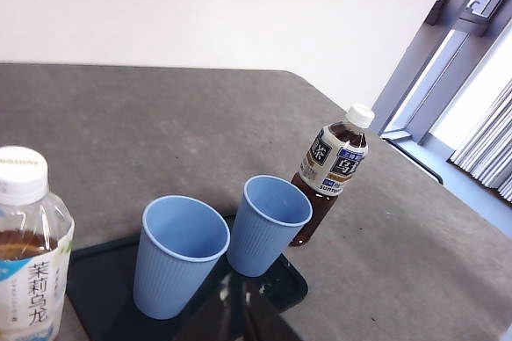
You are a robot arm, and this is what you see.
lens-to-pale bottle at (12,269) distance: 220 mm
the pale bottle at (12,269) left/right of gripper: left
